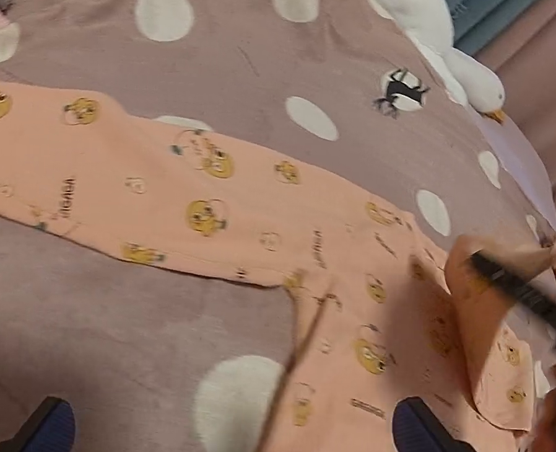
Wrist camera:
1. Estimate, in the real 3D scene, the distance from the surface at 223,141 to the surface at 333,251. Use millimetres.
122 millimetres
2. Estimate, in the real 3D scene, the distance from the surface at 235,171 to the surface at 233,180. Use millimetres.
10 millimetres
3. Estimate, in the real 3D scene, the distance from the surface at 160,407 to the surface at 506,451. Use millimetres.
373 millimetres
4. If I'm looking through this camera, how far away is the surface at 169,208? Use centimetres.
22.8 centimetres
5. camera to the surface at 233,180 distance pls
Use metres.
0.278 metres
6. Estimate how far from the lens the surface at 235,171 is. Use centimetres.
28.4 centimetres
